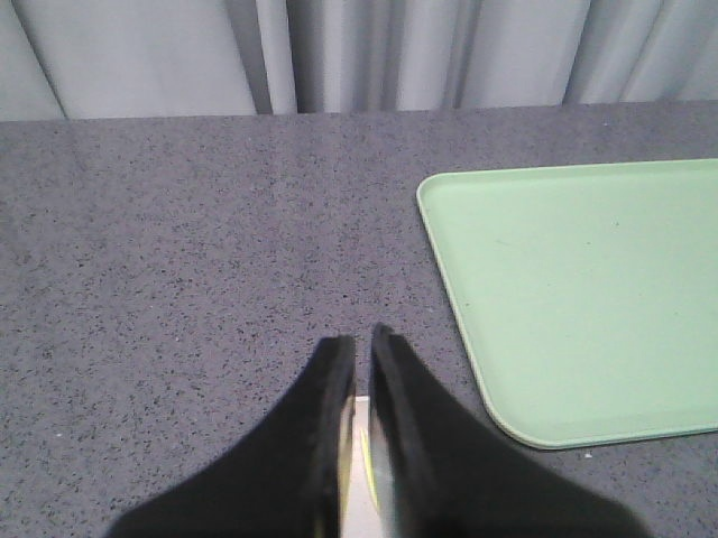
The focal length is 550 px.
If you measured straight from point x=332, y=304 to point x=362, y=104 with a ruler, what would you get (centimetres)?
Approximately 30.6 centimetres.
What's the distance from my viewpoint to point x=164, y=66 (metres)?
Approximately 0.554 metres.
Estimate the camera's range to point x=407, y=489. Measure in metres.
Approximately 0.074 metres.
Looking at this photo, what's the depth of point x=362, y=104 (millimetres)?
Approximately 630 millimetres.
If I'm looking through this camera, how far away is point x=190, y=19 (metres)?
Approximately 0.524 metres.
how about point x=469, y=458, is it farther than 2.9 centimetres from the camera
Yes.
